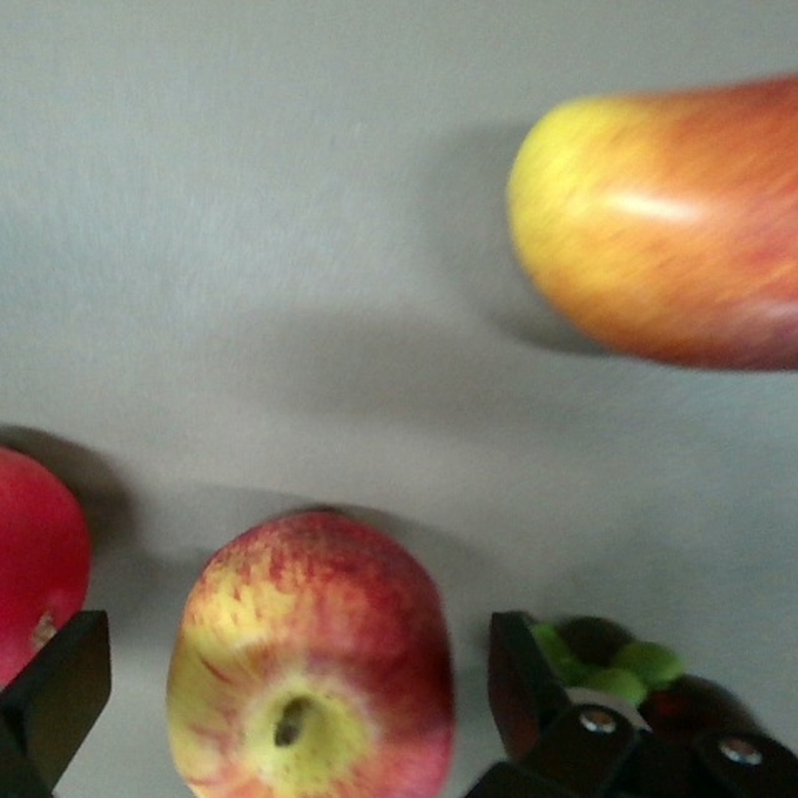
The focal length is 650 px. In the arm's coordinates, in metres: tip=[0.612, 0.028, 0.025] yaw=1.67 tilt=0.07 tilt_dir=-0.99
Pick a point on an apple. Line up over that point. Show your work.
Apple: at (310, 657)
Where the gripper would land: (299, 649)
Error right in the image ≈ 0.006 m
Error up in the image ≈ 0.014 m
Image right, in the arm's axes = (cos(yaw), sin(yaw)) = (cos(1.67), sin(1.67)) = (-0.099, 0.995)
Image up, in the arm's axes = (-sin(yaw), cos(yaw)) = (-0.995, -0.099)
Move = error right * image right + error up * image up = 0.006 * (-0.099, 0.995) + 0.014 * (-0.995, -0.099) = (-0.015, 0.005) m
New position = tip + move = (0.612, 0.028) + (-0.015, 0.005) = (0.597, 0.033) m
Distance to move = sqrt((-0.015)^2 + 0.005^2) = 0.016 m
Lined up before moving (within 0.02 m)? 0.016 < 0.02, so yes
